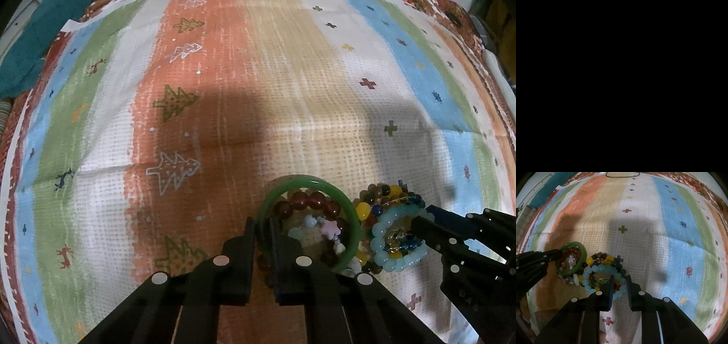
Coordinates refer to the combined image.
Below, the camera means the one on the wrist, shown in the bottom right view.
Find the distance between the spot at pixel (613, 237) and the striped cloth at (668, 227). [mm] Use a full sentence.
Measured in 3D, the distance from the spot at pixel (613, 237) to the striped cloth at (668, 227) is 116 millimetres.
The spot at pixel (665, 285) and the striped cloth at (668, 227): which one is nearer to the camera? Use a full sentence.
Comparing the spot at pixel (665, 285) with the striped cloth at (668, 227), the nearer to the camera is the spot at pixel (665, 285).
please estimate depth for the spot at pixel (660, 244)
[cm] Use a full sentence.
The depth of the spot at pixel (660, 244) is 13.1 centimetres.
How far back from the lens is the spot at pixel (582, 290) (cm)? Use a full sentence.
The depth of the spot at pixel (582, 290) is 13.0 centimetres.
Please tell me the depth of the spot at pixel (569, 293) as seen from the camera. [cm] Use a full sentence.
The z-distance from the camera to the spot at pixel (569, 293) is 12.9 centimetres.
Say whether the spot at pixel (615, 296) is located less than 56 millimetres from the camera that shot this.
No.
